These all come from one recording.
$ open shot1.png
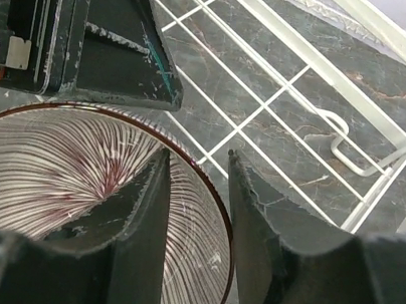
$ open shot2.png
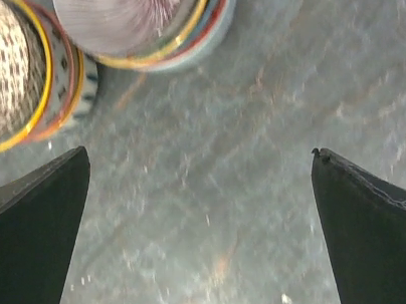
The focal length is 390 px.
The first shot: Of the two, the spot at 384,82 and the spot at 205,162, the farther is the spot at 384,82.
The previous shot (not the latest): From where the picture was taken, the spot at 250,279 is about 8 cm away.
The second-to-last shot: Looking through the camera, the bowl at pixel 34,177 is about 18 cm away.
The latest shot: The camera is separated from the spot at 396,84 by 29 cm.
